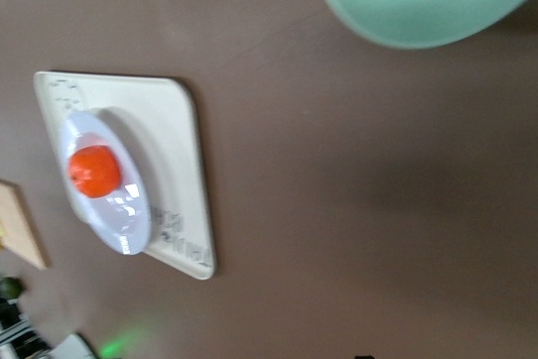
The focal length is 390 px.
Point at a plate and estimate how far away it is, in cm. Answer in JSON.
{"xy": [117, 216], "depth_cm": 64.6}
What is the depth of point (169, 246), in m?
0.585
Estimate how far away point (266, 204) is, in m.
0.418
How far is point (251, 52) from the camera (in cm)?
35.3
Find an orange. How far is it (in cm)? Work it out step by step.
Position in the image: (93, 167)
Opposite edges: (86, 147), (102, 196)
Size in pixels = sqrt((102 - 86)^2 + (196 - 147)^2) = 52 px
True size: about 7.2 cm
Depth = focal length * true size / size in pixels = 390 * 7.2 / 52 = 54.0 cm
